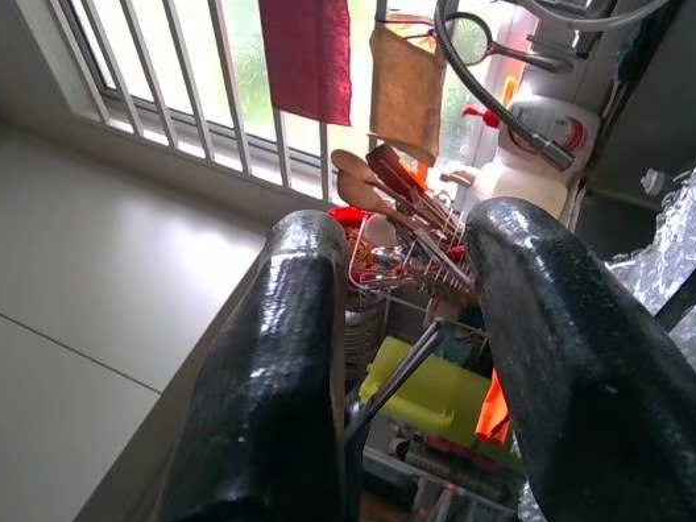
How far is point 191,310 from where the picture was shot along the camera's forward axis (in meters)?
1.18

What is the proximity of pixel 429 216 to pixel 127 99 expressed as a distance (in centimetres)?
76.5

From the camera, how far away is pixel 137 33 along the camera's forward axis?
1025mm

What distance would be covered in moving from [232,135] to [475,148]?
0.60m

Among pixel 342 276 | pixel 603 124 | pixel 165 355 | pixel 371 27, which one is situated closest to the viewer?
pixel 342 276

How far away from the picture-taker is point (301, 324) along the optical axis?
6.2 cm

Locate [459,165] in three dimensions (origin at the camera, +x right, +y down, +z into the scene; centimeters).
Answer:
(19.0, -16.4, 88.5)

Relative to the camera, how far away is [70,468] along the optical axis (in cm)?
100.3

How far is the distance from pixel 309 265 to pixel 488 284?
1.37 inches

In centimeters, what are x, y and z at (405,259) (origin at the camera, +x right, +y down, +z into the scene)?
(9.9, -0.4, 90.4)

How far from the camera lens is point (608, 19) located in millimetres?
553

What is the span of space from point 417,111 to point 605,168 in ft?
1.03

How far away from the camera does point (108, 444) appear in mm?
1028

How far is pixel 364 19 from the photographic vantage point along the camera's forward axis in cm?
80.3

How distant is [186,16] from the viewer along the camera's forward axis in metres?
1.00

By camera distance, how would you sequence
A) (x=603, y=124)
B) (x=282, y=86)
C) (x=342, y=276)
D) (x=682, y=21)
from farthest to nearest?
1. (x=282, y=86)
2. (x=603, y=124)
3. (x=682, y=21)
4. (x=342, y=276)

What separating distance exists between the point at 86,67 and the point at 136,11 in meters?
0.25

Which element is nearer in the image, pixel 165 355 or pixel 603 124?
pixel 603 124

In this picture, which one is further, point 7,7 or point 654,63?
point 7,7

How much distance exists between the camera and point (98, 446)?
1026mm

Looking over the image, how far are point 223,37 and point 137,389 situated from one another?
2.340ft

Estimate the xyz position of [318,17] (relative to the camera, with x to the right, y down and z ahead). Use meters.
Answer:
(-0.048, -0.387, 0.818)
